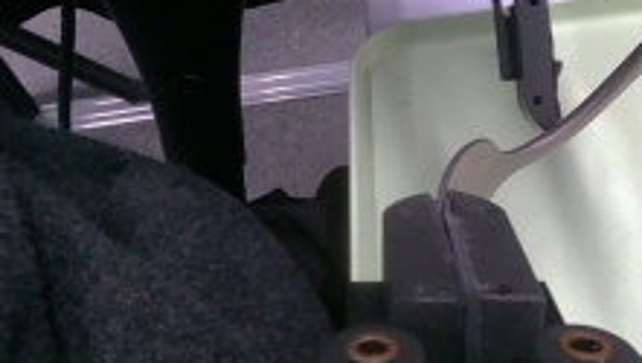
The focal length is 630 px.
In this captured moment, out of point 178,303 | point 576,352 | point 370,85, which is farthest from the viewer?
point 370,85

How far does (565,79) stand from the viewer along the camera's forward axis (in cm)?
30.6

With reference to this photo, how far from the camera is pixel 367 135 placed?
0.308 meters

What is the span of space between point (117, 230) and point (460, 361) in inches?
9.58

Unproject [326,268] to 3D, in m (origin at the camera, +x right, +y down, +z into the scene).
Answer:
(0.004, 0.044, 0.320)

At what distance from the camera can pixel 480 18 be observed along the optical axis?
0.338m

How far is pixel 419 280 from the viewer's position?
8.7 cm

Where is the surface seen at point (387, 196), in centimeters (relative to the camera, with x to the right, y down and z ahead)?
(3.1, 0.7, 28.2)

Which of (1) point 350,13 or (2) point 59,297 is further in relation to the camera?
(1) point 350,13

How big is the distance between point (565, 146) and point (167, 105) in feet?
1.032

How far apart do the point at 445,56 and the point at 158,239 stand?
0.569 feet

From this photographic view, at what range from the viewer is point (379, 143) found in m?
0.304

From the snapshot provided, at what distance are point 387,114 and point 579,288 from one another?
0.429 feet

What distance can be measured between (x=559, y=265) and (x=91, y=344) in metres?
0.172

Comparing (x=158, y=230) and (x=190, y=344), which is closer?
(x=190, y=344)

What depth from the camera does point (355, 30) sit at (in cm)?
134.8

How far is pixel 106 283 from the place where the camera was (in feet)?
0.744

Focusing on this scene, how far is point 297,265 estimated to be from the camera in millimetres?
310

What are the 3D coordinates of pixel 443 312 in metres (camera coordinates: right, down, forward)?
(0.016, 0.017, 0.082)

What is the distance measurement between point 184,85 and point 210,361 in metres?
0.288

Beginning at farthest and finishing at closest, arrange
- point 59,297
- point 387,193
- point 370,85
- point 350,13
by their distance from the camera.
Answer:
point 350,13
point 370,85
point 387,193
point 59,297

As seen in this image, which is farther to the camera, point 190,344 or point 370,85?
point 370,85

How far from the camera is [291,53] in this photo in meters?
1.405
